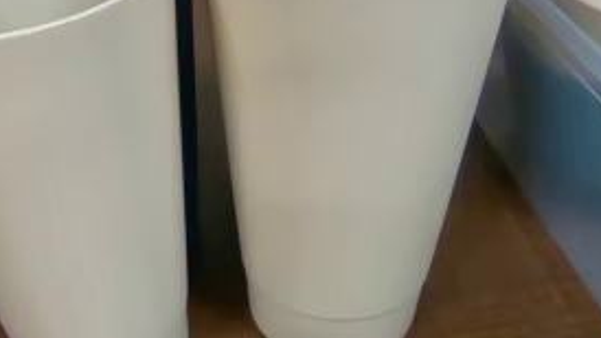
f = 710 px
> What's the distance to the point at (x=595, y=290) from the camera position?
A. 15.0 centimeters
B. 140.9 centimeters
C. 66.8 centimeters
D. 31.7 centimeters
D
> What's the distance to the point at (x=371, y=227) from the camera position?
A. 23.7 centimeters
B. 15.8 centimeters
A
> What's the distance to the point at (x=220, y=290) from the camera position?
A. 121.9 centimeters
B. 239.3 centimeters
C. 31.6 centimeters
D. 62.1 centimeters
C
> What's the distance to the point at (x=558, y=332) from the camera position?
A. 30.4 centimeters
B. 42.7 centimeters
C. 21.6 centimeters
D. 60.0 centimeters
A
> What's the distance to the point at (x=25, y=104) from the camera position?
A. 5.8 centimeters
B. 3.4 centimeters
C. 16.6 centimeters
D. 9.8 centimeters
C
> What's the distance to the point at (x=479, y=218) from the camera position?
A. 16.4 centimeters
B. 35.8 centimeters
B
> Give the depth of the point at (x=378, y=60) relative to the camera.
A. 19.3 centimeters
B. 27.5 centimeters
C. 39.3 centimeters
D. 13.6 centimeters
A
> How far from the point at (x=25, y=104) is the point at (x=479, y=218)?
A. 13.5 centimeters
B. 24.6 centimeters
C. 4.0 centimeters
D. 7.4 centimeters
B
